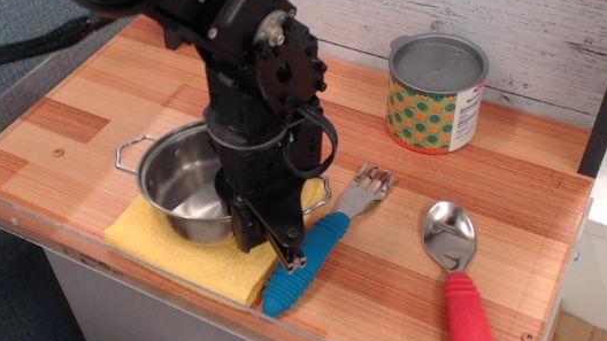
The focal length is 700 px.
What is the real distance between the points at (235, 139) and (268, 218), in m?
0.050
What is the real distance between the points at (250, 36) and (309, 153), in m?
0.108
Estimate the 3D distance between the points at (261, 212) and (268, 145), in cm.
4.5
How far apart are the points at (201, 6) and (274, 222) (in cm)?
13.6
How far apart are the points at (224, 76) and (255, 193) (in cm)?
8.0
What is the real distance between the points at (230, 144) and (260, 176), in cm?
3.7
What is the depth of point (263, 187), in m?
0.360
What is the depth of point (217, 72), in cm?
29.8
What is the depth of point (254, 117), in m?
0.306
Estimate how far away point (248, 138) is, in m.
0.319
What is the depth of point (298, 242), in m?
0.343
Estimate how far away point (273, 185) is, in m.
0.361
